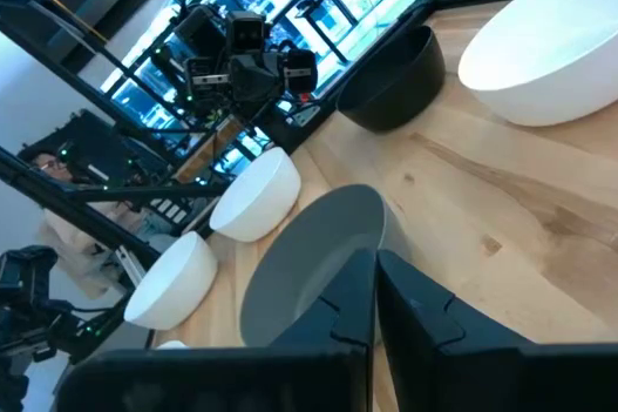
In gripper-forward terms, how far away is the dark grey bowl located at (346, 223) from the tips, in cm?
Around 23.1 centimetres
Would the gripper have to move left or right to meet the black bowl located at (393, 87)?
Right
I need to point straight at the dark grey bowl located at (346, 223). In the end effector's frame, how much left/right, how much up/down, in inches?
Left by 0.4 inches, then down by 3.6 inches
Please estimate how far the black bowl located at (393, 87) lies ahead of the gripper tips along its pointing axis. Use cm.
Around 36.2 centimetres
